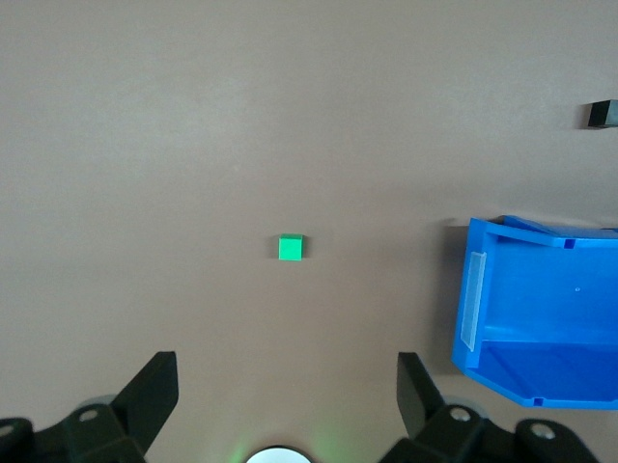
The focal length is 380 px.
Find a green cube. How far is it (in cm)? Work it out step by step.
Location: (291, 243)
Edge pixels: (290, 259), (291, 234)
Size in pixels = √((291 − 290)² + (259 − 234)²) = 25 px
Actual size ≈ 3.9 cm
Distance from the camera = focal length × actual size ÷ size in pixels = 380 × 3.9 ÷ 25 = 59.3 cm
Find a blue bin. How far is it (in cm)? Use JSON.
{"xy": [537, 332], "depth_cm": 63.0}
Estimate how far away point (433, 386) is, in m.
0.125
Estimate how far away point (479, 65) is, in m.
0.542
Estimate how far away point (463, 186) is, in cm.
58.1
